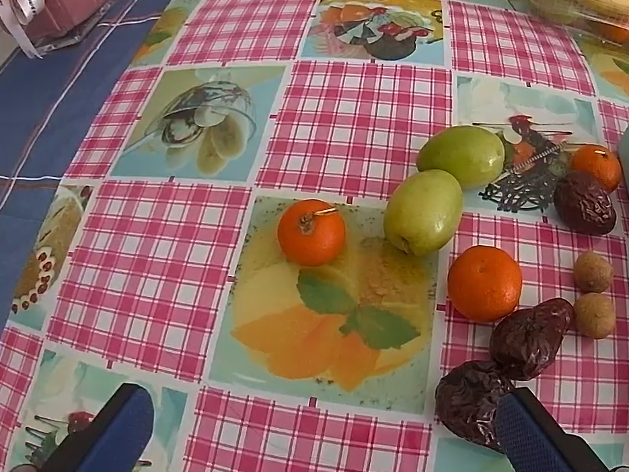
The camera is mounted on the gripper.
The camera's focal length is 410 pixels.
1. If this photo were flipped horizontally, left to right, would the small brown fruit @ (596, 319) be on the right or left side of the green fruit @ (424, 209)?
left
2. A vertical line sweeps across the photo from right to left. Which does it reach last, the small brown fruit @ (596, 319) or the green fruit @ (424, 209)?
the green fruit
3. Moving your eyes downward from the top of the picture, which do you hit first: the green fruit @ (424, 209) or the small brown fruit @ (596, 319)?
the green fruit
